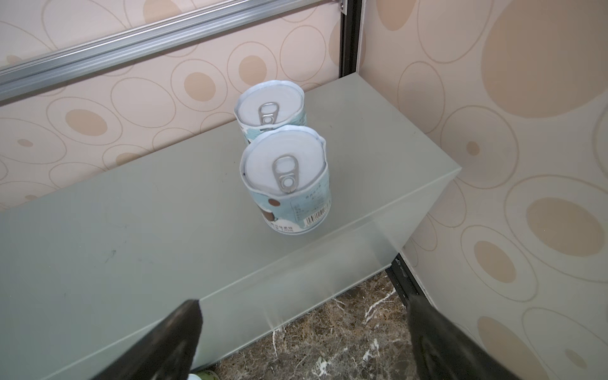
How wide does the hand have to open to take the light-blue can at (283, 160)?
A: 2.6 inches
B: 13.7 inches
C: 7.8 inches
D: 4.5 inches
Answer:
A
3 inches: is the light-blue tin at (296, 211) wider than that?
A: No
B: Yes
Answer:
A
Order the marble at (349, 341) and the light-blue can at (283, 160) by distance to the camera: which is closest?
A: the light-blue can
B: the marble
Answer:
A
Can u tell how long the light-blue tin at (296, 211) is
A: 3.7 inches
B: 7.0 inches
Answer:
A
